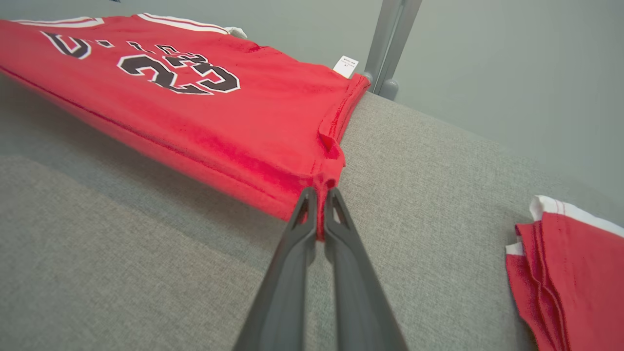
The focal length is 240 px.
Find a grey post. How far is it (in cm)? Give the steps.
Pixel: (385, 38)
Endpoints: (372, 40), (403, 49)
Size in pixels = √((403 - 372)² + (49 - 40)²) = 32 px
Actual size ≈ 7.2 cm
Depth = focal length · actual size / size in pixels = 240 · 7.2 / 32 = 54.0 cm
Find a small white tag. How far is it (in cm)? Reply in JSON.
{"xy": [345, 66], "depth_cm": 34.2}
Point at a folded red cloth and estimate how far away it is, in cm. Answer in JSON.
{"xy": [575, 272], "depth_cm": 15.2}
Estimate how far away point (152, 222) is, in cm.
16.9
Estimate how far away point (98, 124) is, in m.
0.168
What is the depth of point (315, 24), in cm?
58.8
